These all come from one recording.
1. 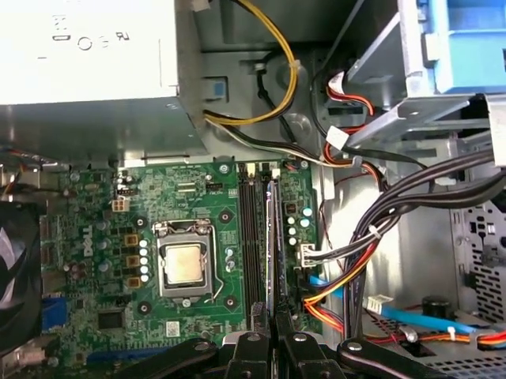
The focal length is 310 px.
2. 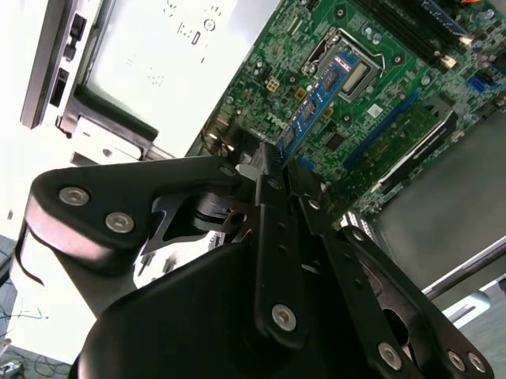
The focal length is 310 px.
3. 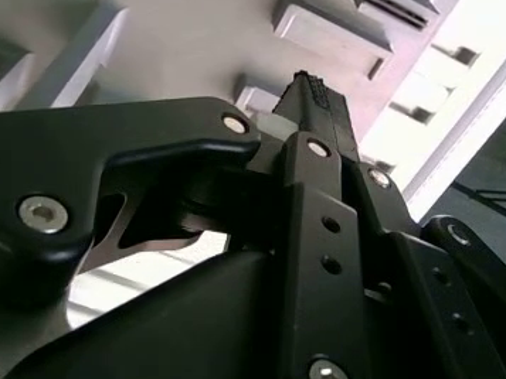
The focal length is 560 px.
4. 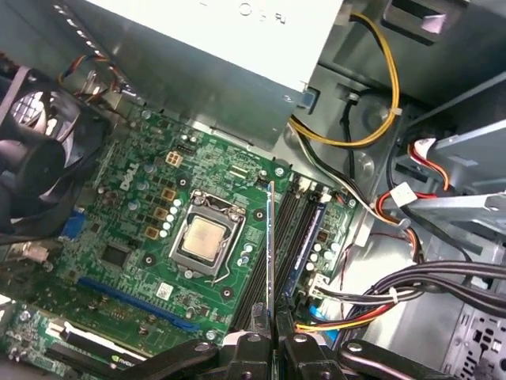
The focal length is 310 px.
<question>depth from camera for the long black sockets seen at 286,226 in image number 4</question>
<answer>281 mm</answer>
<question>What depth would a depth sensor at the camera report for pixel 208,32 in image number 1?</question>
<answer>266 mm</answer>
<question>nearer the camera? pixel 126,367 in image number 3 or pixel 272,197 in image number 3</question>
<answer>Pixel 126,367 in image number 3</answer>
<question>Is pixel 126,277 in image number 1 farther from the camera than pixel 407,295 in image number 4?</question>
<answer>Yes</answer>
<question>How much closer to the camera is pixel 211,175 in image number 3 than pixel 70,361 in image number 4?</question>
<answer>152 mm</answer>
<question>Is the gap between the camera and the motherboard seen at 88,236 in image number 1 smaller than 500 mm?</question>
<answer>Yes</answer>
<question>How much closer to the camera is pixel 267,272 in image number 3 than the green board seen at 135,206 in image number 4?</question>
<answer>182 mm</answer>
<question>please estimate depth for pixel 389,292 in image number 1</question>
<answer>301 mm</answer>
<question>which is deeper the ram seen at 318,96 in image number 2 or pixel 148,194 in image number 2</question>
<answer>The ram seen at 318,96 in image number 2</answer>
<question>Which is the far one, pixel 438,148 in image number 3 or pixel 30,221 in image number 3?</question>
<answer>Pixel 438,148 in image number 3</answer>
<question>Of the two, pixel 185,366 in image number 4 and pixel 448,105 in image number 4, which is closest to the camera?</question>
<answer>Pixel 185,366 in image number 4</answer>
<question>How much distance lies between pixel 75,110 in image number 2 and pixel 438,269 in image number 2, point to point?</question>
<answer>336 mm</answer>
